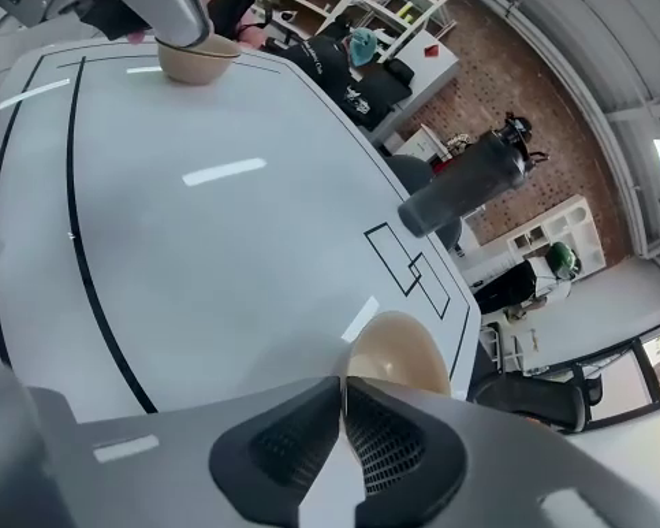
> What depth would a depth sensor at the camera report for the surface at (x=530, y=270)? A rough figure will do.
151 centimetres
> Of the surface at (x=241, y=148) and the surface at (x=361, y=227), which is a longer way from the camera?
the surface at (x=361, y=227)
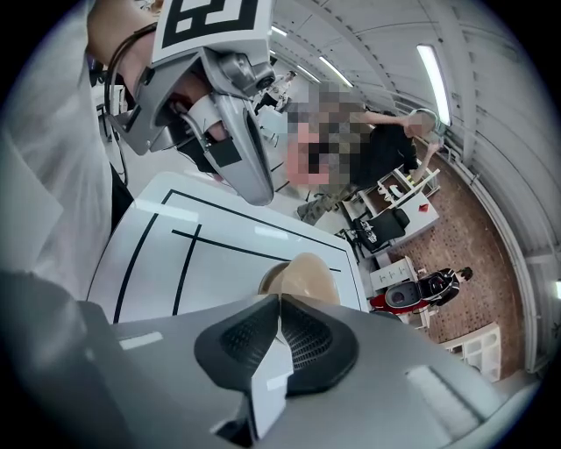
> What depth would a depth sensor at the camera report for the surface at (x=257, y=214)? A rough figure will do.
28 centimetres
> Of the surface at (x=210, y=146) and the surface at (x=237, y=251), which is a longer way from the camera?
the surface at (x=237, y=251)
